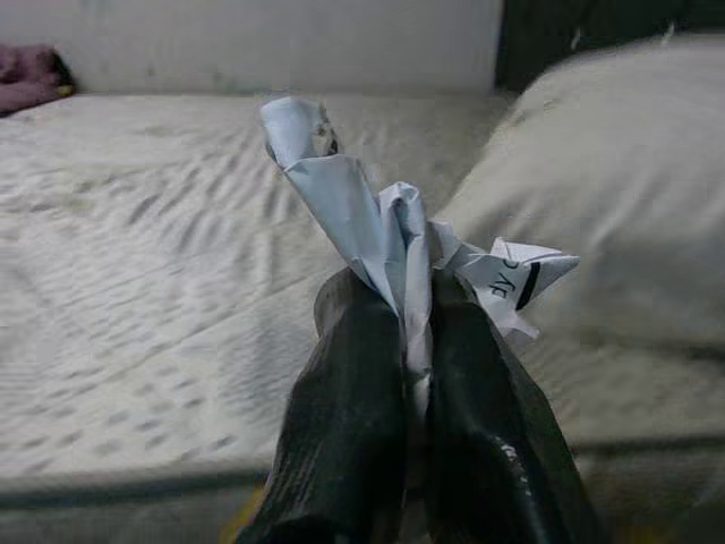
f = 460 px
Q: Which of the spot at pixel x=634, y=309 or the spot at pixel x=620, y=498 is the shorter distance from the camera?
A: The spot at pixel x=620, y=498 is the nearer one.
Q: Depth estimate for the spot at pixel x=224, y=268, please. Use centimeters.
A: It's about 38.8 cm away.
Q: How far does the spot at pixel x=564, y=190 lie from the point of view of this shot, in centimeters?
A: Somewhere near 27.9 cm.
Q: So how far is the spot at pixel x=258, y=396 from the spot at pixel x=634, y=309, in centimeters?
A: I get 22.6 cm.
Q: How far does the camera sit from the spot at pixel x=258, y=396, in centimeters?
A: 25.1 cm or so.
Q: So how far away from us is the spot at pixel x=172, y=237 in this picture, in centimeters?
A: Somewhere near 44.7 cm.
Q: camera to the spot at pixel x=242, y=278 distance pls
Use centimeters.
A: Depth: 37.3 cm.
